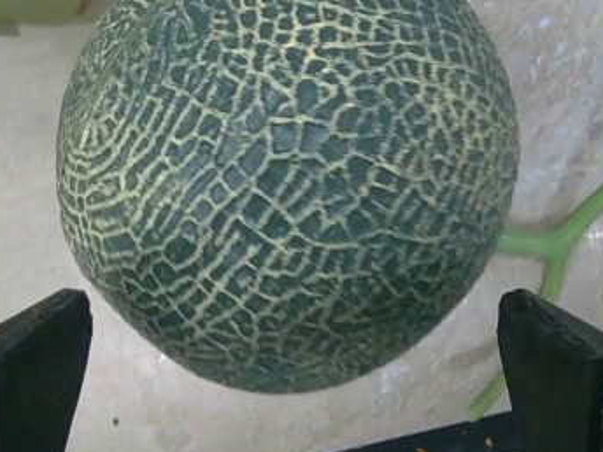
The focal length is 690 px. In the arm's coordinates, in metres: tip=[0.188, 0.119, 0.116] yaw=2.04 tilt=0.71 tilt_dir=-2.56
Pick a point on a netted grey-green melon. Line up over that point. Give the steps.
Netted grey-green melon: at (290, 127)
Where the gripper would land: (293, 306)
Error right in the image: about 0.002 m
Error up in the image: about 0.039 m
Image right, in the arm's axes = (cos(yaw), sin(yaw)) = (cos(2.04), sin(2.04)) = (-0.452, 0.892)
Image up, in the arm's axes = (-sin(yaw), cos(yaw)) = (-0.892, -0.452)
Move = error right * image right + error up * image up = 0.002 * (-0.452, 0.892) + 0.039 * (-0.892, -0.452) = (-0.036, -0.016) m
Target = tip + move = (0.188, 0.119) + (-0.036, -0.016) = (0.152, 0.103) m
Distance to move = sqrt((-0.036)^2 + (-0.016)^2) = 0.039 m
Lined up to begin with (within 0.02 m)? 0.039 >= 0.02, so no
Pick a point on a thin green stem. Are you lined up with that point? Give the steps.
Thin green stem: at (554, 246)
Where the gripper would land: (293, 306)
Error right in the image: about 0.083 m
Error up in the image: about -0.009 m (measured parallel to the ground, though from here the point appears above the landing spot)
Image right, in the arm's axes = (cos(yaw), sin(yaw)) = (cos(2.04), sin(2.04)) = (-0.452, 0.892)
Image up, in the arm's axes = (-sin(yaw), cos(yaw)) = (-0.892, -0.452)
Move = error right * image right + error up * image up = 0.083 * (-0.452, 0.892) + (-0.009) * (-0.892, -0.452) = (-0.029, 0.078) m
Target = tip + move = (0.188, 0.119) + (-0.029, 0.078) = (0.159, 0.197) m
Distance to move = sqrt((-0.029)^2 + 0.078^2) = 0.083 m
Lined up (within 0.02 m)? 0.083 >= 0.02, so no
